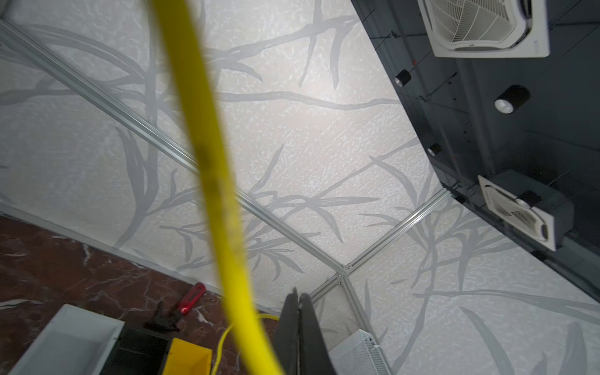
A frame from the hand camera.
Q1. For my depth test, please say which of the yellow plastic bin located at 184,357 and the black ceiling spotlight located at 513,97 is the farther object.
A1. The black ceiling spotlight

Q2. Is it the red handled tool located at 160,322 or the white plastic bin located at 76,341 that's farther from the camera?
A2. The red handled tool

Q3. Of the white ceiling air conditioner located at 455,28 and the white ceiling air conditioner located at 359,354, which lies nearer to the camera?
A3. The white ceiling air conditioner located at 359,354

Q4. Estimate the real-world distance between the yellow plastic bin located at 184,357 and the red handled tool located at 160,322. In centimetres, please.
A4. About 11.4 centimetres

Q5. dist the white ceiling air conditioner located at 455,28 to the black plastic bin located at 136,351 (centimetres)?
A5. About 264.5 centimetres

